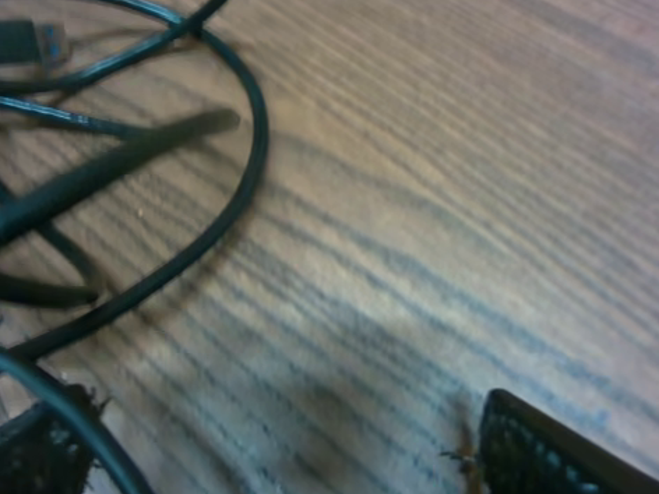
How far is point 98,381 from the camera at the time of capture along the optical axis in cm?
11.6

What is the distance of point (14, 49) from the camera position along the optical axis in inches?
6.38

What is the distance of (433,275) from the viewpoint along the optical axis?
12.6 cm

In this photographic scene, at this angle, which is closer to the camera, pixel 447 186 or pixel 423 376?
pixel 423 376

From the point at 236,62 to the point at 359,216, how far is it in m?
0.075

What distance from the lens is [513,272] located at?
0.126 meters

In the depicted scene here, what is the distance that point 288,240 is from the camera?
0.431 feet

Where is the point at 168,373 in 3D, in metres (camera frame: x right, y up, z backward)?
(-0.043, -0.033, -0.117)

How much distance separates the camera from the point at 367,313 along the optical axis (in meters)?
0.122

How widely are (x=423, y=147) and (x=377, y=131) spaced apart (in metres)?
0.015

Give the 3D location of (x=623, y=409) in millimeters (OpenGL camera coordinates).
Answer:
(69, -38, -112)

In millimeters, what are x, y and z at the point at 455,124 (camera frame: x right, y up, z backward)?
(40, 39, -147)

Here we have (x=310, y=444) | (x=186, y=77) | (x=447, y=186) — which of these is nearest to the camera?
(x=310, y=444)

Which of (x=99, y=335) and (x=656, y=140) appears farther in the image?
(x=656, y=140)

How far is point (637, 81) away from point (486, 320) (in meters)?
0.097

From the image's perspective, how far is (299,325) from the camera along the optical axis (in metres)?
0.121

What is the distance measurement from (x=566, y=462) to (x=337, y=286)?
69 millimetres

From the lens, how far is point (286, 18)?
169mm

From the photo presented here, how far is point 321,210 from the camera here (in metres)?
0.135

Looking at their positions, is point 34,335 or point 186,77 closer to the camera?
point 34,335

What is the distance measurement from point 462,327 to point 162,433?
0.081m

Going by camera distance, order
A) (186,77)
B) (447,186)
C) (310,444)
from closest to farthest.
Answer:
(310,444) → (447,186) → (186,77)

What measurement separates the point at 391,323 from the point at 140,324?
69 millimetres
